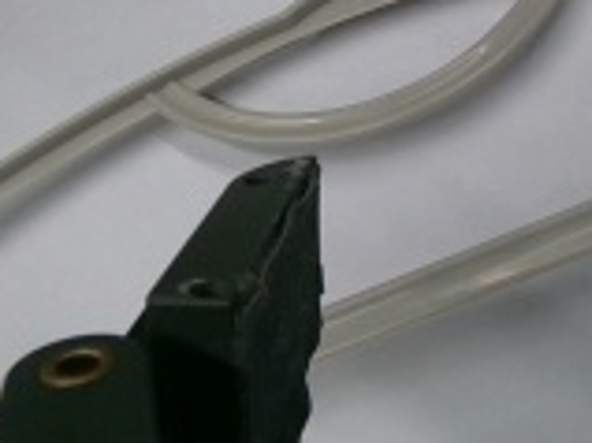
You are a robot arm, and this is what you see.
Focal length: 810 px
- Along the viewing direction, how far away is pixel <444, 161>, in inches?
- 7.8 inches
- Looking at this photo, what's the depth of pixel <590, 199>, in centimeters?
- 18.0 centimeters
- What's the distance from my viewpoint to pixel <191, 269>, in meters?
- 0.079 meters
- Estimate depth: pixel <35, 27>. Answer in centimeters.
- 27.1 centimeters
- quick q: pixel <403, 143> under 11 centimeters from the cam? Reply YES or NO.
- NO
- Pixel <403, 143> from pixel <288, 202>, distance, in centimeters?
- 11.7 centimeters
